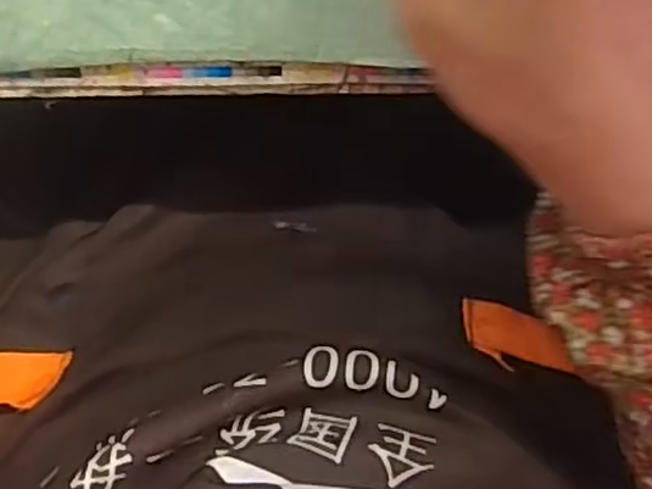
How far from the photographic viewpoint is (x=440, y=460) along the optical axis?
0.303 m

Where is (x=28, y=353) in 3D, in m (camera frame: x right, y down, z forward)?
(-0.139, 0.048, 0.377)

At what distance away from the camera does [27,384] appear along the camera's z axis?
1.211 ft

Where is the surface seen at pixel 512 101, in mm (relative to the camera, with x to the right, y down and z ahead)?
(52, -41, 220)

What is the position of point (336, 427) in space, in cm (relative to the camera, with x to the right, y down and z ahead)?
(0.3, 6.5, 31.0)

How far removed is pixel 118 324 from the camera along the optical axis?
381 millimetres

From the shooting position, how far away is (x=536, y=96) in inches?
8.47

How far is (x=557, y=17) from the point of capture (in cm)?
19.6

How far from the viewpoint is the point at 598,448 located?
0.388 metres

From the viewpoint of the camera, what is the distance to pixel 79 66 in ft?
0.981

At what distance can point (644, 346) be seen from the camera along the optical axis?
0.258 m

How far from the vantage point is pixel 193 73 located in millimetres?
307
